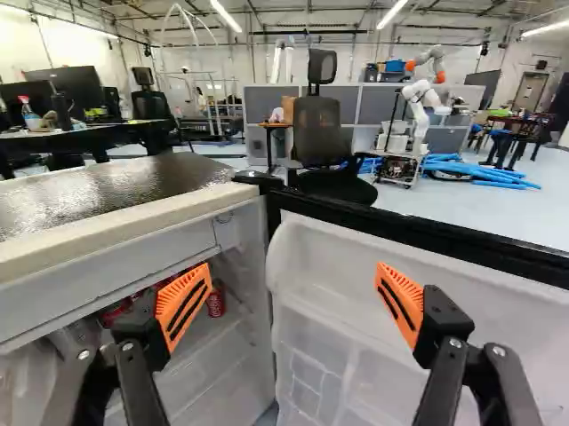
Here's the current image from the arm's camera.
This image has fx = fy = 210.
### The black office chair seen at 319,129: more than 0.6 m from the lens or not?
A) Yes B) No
A) Yes

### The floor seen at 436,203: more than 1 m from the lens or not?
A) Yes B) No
A) Yes

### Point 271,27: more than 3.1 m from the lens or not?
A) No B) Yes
B) Yes

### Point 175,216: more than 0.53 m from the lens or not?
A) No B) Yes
A) No

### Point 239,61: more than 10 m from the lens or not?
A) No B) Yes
A) No

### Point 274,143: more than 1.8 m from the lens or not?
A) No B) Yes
B) Yes

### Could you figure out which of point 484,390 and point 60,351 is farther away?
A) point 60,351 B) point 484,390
A) point 60,351

